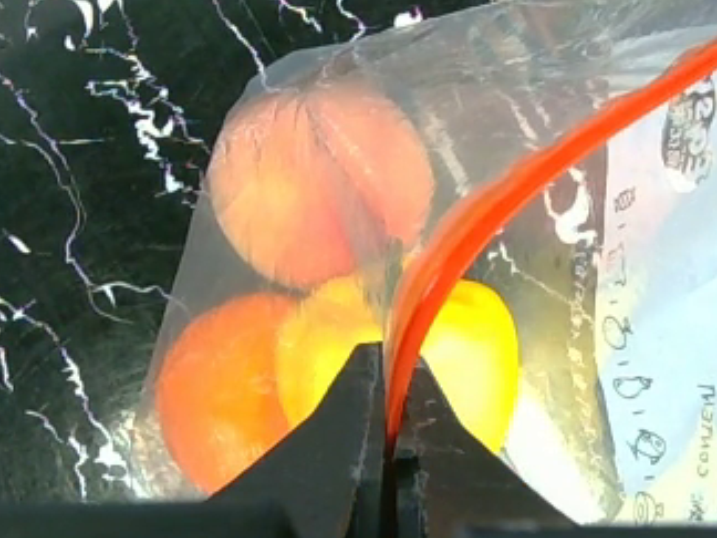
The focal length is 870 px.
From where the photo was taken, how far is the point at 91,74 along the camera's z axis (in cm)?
36.3

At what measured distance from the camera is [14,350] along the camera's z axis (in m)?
0.36

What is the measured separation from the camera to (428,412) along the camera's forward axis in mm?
109

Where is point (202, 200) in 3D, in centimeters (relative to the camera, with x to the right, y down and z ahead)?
(-6.5, -2.9, 36.6)

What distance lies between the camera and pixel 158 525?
3.5 centimetres

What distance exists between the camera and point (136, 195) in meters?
0.36

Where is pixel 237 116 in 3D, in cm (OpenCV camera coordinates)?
(-5.0, -6.4, 36.5)

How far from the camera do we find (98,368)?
1.198 feet

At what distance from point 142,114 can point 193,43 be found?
37mm

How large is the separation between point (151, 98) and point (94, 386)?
12.2 centimetres

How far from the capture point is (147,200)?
1.197 ft

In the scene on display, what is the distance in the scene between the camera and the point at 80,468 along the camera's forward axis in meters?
0.37

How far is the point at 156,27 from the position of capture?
364mm

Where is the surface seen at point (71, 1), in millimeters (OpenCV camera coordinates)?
(-119, -111, 363)
